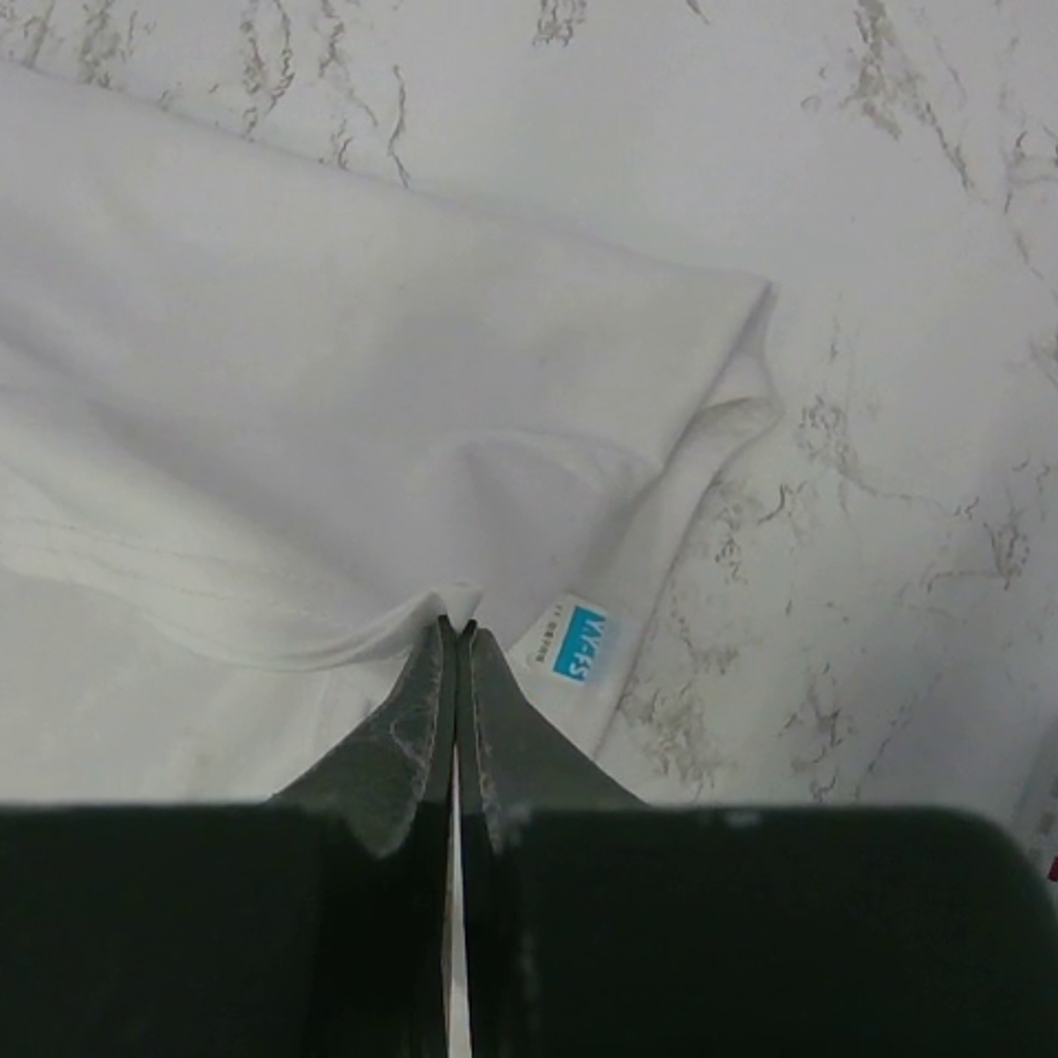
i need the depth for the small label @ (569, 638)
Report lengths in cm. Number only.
25.3

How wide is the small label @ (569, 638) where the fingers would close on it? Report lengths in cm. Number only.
2.0

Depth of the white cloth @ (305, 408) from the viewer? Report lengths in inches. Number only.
10.2

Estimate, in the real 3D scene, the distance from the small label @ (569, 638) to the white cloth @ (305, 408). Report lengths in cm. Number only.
10.4

